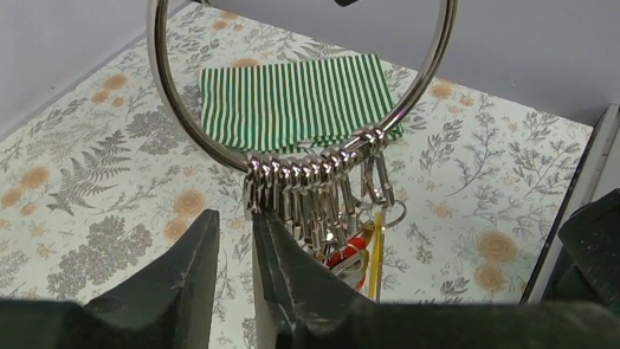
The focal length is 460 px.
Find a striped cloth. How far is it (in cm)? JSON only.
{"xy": [284, 108], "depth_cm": 65.9}
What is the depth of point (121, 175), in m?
0.633
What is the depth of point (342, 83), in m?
0.682
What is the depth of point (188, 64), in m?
0.783
